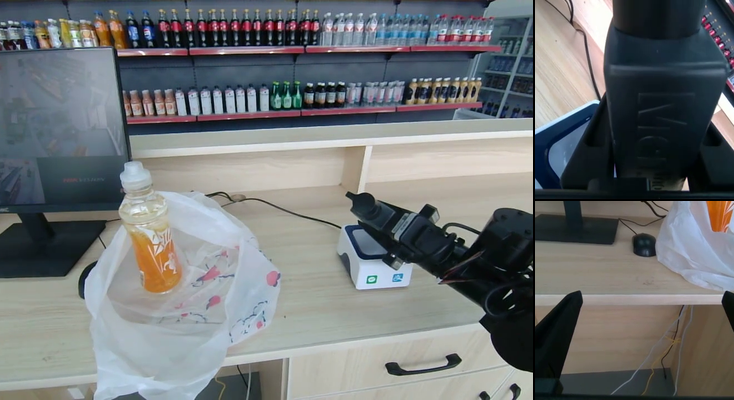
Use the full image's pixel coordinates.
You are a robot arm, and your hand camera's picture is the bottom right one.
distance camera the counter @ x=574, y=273 ~11.6 in
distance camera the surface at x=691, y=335 ~32.6 in
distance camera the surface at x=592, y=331 ~35.3 in
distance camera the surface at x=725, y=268 ~10.0 in
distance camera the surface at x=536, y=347 ~3.4 in
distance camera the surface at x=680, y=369 ~37.7 in
